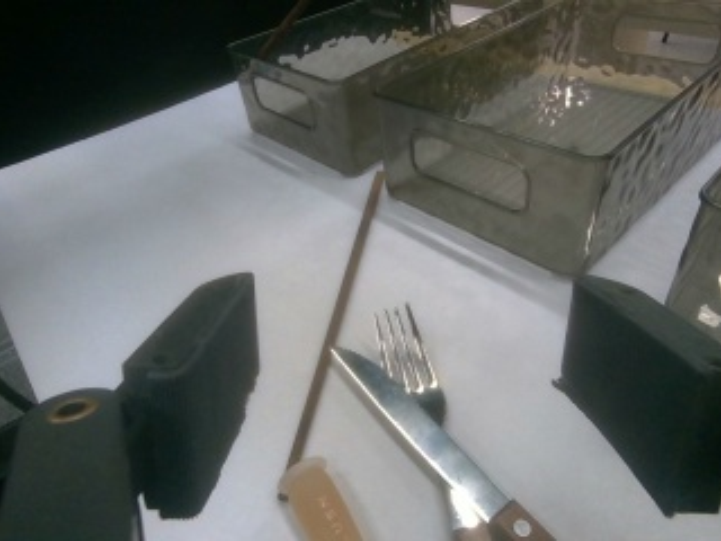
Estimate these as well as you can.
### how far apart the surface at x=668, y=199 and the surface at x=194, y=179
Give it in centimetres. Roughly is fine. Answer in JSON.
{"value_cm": 35}

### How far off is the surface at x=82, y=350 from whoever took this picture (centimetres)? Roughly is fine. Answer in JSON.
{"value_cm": 28}

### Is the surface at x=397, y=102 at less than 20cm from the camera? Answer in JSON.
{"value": false}

